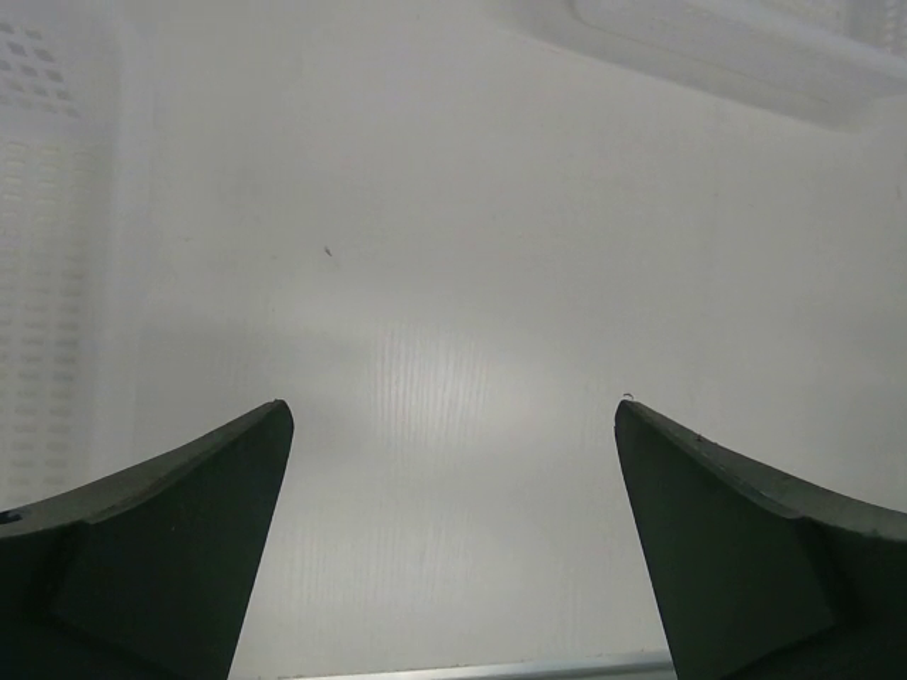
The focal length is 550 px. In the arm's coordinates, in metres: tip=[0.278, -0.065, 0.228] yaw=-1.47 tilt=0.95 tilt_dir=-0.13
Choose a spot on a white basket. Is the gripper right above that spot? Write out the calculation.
White basket: at (74, 102)
Going straight down, the gripper lands at: (333, 390)
Gap right in the image ≈ -0.140 m
Gap up in the image ≈ 0.157 m
Image right, in the arm's axes = (cos(yaw), sin(yaw)) = (cos(-1.47), sin(-1.47)) = (0.101, -0.995)
Image up, in the arm's axes = (-sin(yaw), cos(yaw)) = (0.995, 0.101)
Move = gap right * image right + gap up * image up = -0.140 * (0.101, -0.995) + 0.157 * (0.995, 0.101) = (0.142, 0.155) m
Goal = tip + move = (0.278, -0.065) + (0.142, 0.155) = (0.420, 0.090) m
Length of the move = sqrt(0.142^2 + 0.155^2) = 0.210 m
Lined up (within 0.02 m)? 0.210 >= 0.02, so no
